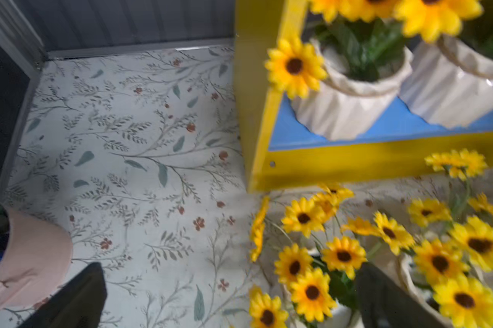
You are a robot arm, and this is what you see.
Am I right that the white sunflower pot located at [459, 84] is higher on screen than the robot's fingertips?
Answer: Yes.
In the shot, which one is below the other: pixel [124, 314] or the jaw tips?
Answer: Pixel [124, 314] appears below the jaw tips in the shot.
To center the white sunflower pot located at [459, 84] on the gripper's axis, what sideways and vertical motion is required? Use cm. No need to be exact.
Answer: Needs 21 cm to the right and 2 cm up to point at the white sunflower pot located at [459, 84].
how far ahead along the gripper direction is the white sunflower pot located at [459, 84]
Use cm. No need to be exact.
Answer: 17 cm forward.
